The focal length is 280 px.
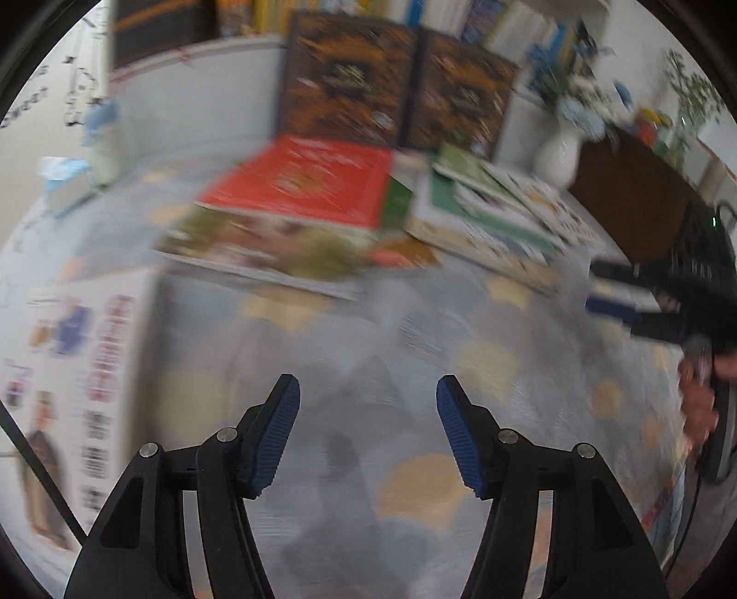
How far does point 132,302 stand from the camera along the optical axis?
0.133 m

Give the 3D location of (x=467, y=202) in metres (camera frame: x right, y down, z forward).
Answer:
(0.120, -0.124, 0.303)

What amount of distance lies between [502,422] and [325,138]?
0.423 metres

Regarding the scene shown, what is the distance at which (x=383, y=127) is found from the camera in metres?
0.389

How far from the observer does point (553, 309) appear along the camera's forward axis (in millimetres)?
235

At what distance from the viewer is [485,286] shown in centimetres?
23.6

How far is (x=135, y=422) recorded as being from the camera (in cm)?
10.2

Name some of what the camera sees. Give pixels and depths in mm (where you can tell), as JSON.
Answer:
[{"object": "white picture book", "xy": [79, 369]}, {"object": "red book", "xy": [303, 180], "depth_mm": 268}, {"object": "patterned cloth", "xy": [413, 349], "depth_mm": 185}]

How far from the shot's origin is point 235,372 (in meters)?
0.153

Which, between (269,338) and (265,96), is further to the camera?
(265,96)

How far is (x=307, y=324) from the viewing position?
183mm

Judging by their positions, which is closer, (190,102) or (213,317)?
(213,317)

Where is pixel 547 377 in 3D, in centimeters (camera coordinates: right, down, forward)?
(14.5, 5.6, 18.6)

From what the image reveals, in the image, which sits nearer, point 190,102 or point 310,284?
point 310,284

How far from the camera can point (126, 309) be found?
0.130 meters

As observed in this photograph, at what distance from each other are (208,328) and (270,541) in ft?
0.444

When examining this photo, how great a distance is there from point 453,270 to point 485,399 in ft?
0.386

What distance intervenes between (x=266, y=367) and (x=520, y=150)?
68.9 centimetres
